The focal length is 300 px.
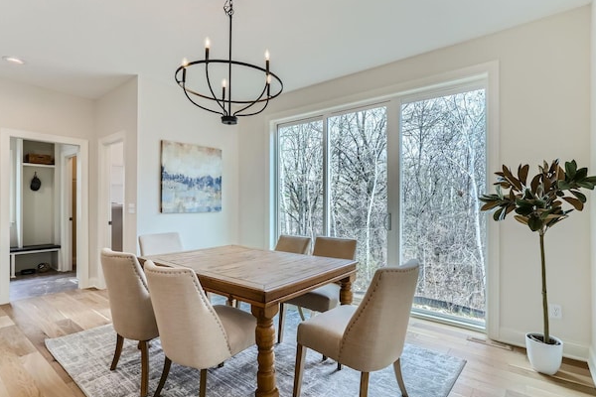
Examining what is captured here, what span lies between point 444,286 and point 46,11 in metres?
4.31

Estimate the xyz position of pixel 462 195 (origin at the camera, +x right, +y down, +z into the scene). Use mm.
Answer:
(1618, -33, 3014)

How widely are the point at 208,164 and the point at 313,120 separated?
5.36 ft

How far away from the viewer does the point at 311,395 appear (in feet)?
6.26

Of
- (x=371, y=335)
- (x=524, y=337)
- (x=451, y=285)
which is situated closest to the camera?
(x=371, y=335)

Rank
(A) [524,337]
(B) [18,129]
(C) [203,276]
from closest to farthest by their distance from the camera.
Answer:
(C) [203,276] < (A) [524,337] < (B) [18,129]

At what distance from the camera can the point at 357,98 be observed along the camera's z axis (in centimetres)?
361

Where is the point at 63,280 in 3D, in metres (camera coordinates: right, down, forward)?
(-3.68, 1.28, 4.70)

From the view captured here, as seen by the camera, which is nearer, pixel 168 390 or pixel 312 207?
pixel 168 390

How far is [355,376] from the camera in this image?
2.13m

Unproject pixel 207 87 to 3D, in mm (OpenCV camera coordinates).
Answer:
(-1213, -1474, 4065)

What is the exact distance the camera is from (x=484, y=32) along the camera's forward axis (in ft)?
9.04

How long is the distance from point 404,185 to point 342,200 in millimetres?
803

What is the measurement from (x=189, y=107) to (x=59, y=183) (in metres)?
3.27

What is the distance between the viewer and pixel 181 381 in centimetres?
203

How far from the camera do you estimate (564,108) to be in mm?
2457

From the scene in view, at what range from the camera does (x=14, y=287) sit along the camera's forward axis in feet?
14.1

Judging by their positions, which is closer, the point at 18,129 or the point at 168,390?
the point at 168,390

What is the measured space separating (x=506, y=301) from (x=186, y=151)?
13.0 feet

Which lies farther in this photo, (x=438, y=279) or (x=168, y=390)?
(x=438, y=279)

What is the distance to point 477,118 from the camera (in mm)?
2953

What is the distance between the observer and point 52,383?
2000 millimetres

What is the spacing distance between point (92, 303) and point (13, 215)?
2.88m
